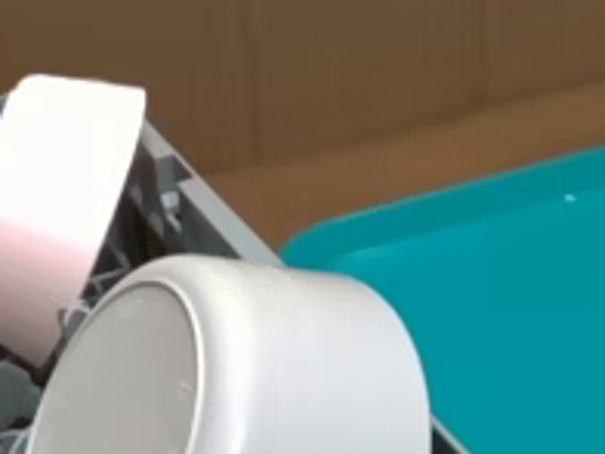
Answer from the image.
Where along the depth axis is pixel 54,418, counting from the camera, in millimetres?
257 mm

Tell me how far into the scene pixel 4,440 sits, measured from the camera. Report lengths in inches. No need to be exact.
14 in

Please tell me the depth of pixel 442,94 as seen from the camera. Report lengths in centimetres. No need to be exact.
65 cm

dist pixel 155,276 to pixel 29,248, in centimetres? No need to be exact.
11 cm

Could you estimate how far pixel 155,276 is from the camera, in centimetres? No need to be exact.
24 cm

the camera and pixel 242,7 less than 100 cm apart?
yes

